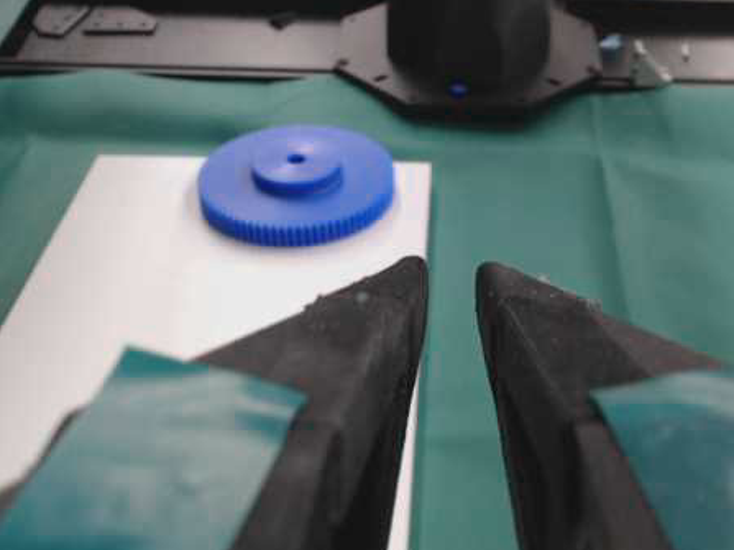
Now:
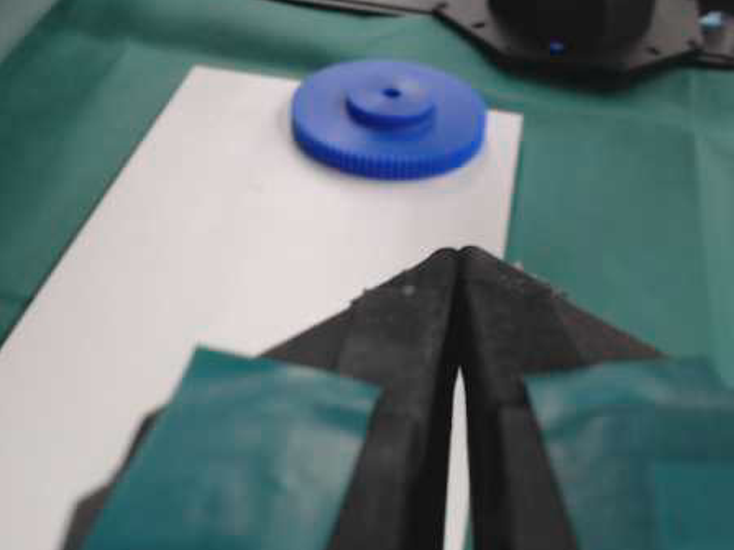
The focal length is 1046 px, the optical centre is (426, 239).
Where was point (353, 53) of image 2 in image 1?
[259, 122]
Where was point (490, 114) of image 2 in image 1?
[398, 166]
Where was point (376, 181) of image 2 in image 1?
[290, 249]
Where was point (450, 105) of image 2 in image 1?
[357, 163]
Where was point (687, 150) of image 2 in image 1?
[596, 177]
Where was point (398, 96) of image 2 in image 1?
[303, 160]
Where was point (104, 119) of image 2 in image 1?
[10, 221]
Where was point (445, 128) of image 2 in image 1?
[354, 187]
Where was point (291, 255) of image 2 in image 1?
[209, 336]
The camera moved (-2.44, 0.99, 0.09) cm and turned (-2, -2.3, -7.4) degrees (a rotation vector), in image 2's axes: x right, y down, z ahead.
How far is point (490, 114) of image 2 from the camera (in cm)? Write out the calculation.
Same point in image 1: (398, 166)
Lens distortion: small
With the camera's turn undone = (398, 166) rotated by (2, 2.3, 7.4) degrees = (452, 129)
Disparity in x = 452 - 490 = -38 px
Pixels from centre = 452 - 426 = 26 px
Depth = (focal length · move right - pixels from centre · move ahead) / disparity = (1046 · (-2.44) - 26 · 0.09) / (-38) = (-2552.24 - 2.34) / (-38) = -2554.58 / (-38) = 67.2 cm
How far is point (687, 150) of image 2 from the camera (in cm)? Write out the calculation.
Same point in image 1: (596, 177)
Lens distortion: small
With the camera's turn undone = (596, 177) rotated by (2, 2.3, 7.4) degrees = (649, 165)
Disparity in x = 649 - 687 = -38 px
Pixels from centre = 649 - 426 = 223 px
Depth = (focal length · move right - pixels from centre · move ahead) / disparity = (1046 · (-2.44) - 223 · 0.09) / (-38) = (-2552.24 - 20.07) / (-38) = -2572.31 / (-38) = 67.7 cm
